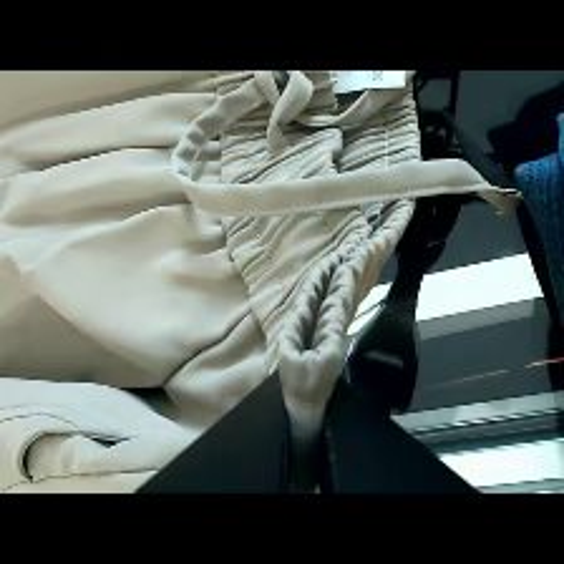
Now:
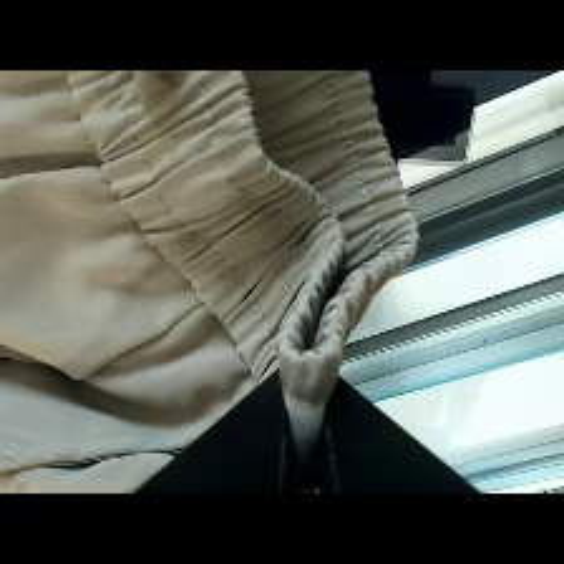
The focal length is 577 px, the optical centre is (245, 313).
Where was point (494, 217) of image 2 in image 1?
[470, 437]
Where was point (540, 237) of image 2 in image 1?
[500, 457]
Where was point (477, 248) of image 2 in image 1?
[456, 454]
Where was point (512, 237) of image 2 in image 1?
[481, 453]
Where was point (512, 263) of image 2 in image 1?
[480, 470]
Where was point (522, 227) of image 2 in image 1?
[488, 448]
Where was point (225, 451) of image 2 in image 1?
on the gripper
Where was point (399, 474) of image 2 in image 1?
on the gripper
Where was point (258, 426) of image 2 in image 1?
on the gripper
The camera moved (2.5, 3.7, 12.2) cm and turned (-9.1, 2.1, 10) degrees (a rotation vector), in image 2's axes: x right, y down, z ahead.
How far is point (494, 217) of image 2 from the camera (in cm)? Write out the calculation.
Match in image 1: (470, 437)
Lens distortion: small
Corrected for the turn = (470, 437) rotated by (9.1, -2.1, -10) degrees = (452, 305)
Shift in y = 305 − 217 = 88 px
Pixels from centre = 305 − 313 = -8 px
Depth = (focal length × move down − pixels from centre × move ahead) ÷ shift = (577 × 3.7 − (-8) × 12.2) ÷ 88 = (2134.9 − (-97.6)) ÷ 88 = 2232.5 ÷ 88 = 25.4 cm
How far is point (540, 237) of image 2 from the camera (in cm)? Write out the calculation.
Match in image 1: (500, 457)
Lens distortion: small
Corrected for the turn = (500, 457) rotated by (9.1, -2.1, -10) degrees = (483, 319)
Shift in y = 319 − 237 = 82 px
Pixels from centre = 319 − 313 = 6 px
Depth = (focal length × move down − pixels from centre × move ahead) ÷ shift = (577 × 3.7 − 6 × 12.2) ÷ 82 = (2134.9 − 73.2) ÷ 82 = 2061.7 ÷ 82 = 25.1 cm
